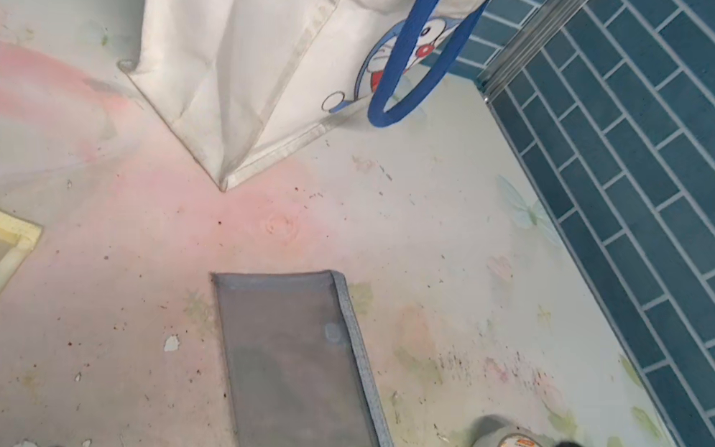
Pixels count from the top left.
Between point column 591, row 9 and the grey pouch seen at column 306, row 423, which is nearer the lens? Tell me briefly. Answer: It's the grey pouch seen at column 306, row 423.
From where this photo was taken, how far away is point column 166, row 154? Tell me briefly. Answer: Maybe 0.398 meters.
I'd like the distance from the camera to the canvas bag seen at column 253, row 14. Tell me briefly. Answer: It's roughly 0.345 meters from the lens.
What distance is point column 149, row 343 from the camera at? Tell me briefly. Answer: That's 0.318 meters.
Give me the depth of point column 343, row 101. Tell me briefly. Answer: 0.440 meters, roughly.
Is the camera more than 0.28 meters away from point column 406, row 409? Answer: yes
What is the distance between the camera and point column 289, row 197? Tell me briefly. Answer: Roughly 0.454 meters from the viewpoint.
